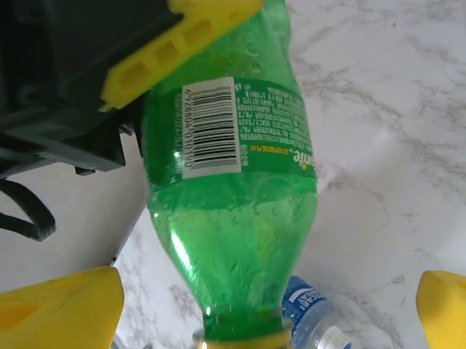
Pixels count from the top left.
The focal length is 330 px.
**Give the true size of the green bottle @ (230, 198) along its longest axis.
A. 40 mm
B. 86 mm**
B.

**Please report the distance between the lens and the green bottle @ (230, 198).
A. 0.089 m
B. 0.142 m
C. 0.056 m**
A.

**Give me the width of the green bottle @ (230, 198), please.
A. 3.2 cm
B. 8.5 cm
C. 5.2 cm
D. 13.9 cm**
C.

